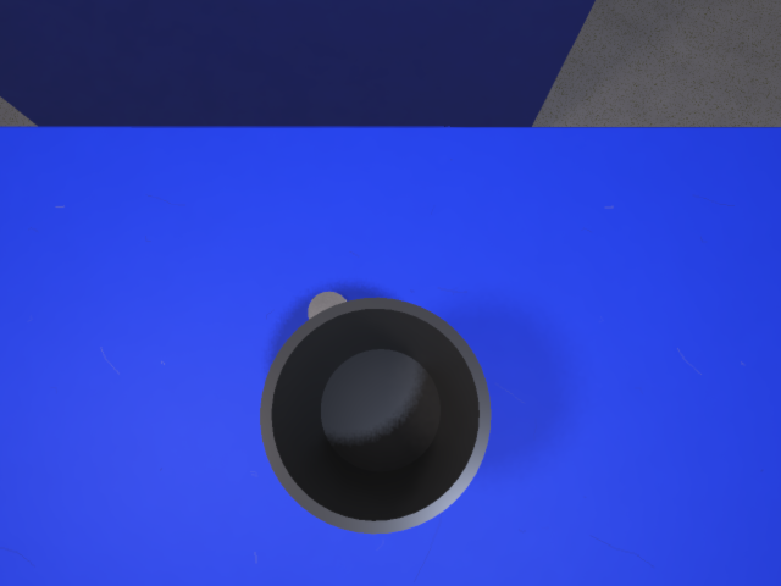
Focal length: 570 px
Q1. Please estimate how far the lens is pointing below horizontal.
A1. 79 deg.

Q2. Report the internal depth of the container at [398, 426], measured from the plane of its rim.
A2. 10.3 centimetres.

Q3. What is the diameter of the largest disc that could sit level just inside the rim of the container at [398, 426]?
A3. 7.7 centimetres.

